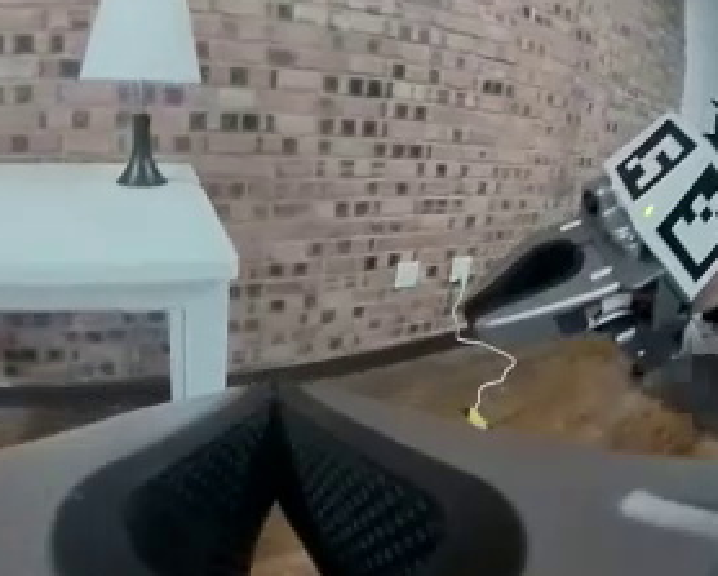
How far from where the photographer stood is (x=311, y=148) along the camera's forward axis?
1004 millimetres

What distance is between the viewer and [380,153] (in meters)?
1.124

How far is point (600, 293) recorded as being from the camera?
0.251 metres

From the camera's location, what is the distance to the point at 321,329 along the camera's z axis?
130.9cm

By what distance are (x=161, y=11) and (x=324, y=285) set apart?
90.6 cm

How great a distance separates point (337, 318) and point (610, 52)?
1753 millimetres

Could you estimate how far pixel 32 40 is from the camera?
53.7cm

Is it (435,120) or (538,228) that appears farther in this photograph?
(538,228)

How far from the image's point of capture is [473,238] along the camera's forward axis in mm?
1493

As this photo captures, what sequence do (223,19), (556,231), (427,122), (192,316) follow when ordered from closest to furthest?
(556,231) < (192,316) < (223,19) < (427,122)

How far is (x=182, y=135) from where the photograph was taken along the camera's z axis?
817mm

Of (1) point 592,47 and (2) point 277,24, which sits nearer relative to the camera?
(2) point 277,24

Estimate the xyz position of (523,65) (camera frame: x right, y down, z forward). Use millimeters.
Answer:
(644, -776, 1276)

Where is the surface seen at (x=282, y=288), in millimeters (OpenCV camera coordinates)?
(-225, 4, 1160)

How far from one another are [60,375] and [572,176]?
2.119m

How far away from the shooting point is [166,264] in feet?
1.187

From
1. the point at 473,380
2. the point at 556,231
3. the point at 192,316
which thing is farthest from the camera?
the point at 473,380

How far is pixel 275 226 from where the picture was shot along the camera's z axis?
1055 millimetres

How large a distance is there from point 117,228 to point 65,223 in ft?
0.256

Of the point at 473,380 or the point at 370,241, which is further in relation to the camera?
the point at 473,380

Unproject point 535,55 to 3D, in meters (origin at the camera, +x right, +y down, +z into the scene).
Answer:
(0.715, -0.830, 1.290)

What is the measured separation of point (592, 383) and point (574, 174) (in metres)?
0.903

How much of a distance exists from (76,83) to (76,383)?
860 mm
